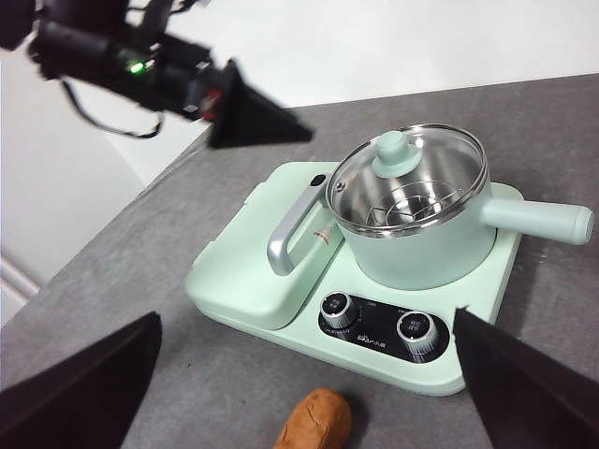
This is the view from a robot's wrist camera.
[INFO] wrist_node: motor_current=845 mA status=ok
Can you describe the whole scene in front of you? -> A pale green cooking appliance with two knobs sits on a dark grey surface, with a matching pot that has a glass lid. A brown, rounded object lies in front of it, and a black robot arm with some coloured lights reaches in from the upper left. Blurry dark gripper fingers show at the lower left and right edges.
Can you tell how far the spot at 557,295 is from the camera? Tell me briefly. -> Maybe 16.7 inches.
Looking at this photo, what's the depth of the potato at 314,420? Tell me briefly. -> About 14.8 inches from the camera.
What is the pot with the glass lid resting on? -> The pot is on the pale green appliance with two knobs.
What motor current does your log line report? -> The log line reports a motor current of 845 mA.
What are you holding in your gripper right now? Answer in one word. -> Nothing
